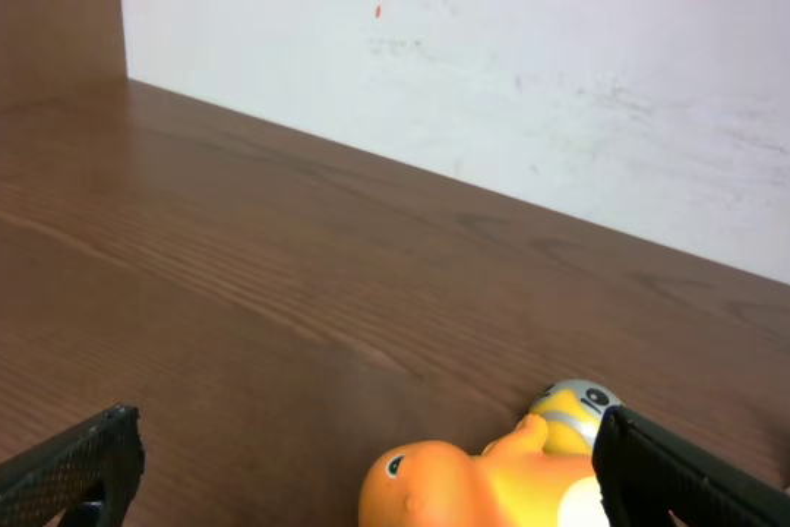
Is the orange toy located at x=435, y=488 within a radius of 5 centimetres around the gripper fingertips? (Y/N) N.
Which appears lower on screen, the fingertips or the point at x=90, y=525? The point at x=90, y=525.
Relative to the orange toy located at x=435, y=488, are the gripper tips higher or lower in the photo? Higher.
